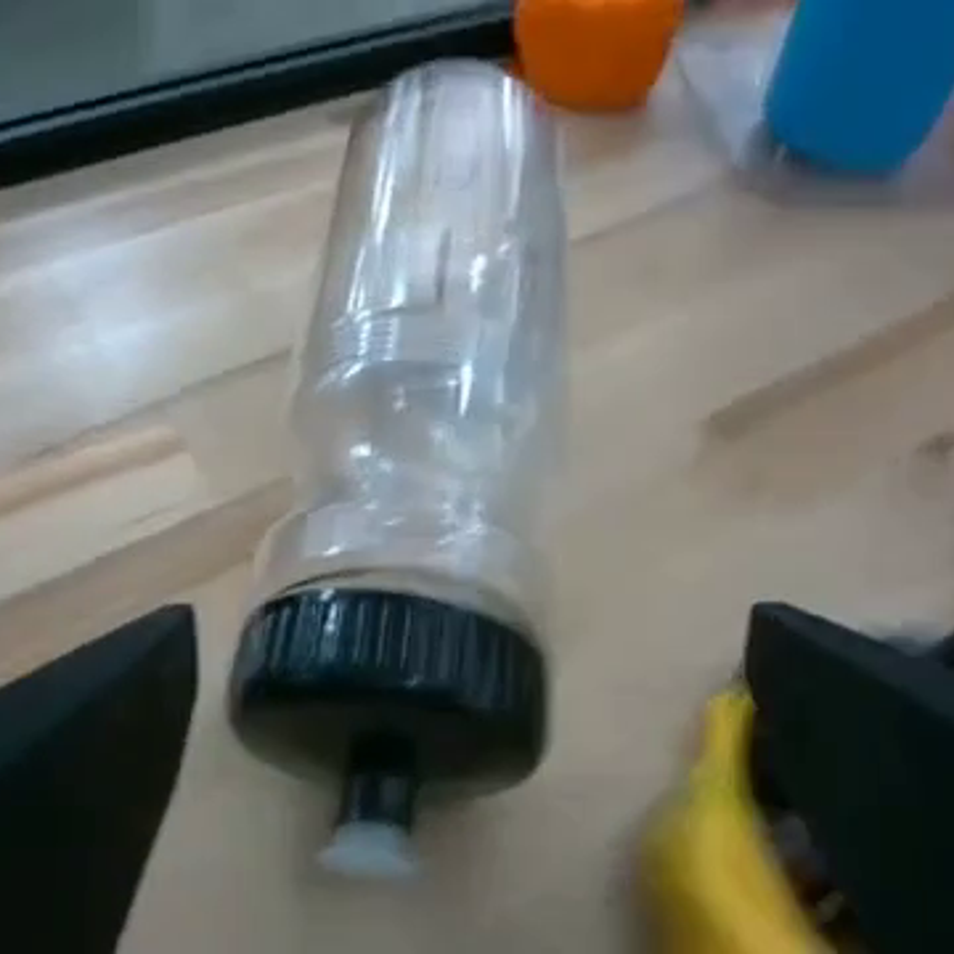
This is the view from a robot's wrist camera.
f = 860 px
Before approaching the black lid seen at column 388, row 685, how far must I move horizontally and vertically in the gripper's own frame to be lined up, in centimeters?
left by 1.2 / down by 2.2
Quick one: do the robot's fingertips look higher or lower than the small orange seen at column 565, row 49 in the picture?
lower
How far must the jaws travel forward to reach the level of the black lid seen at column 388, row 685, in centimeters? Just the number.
2.3
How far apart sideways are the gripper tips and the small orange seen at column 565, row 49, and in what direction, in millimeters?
right by 61
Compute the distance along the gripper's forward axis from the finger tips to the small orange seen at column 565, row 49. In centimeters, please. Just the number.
32.0
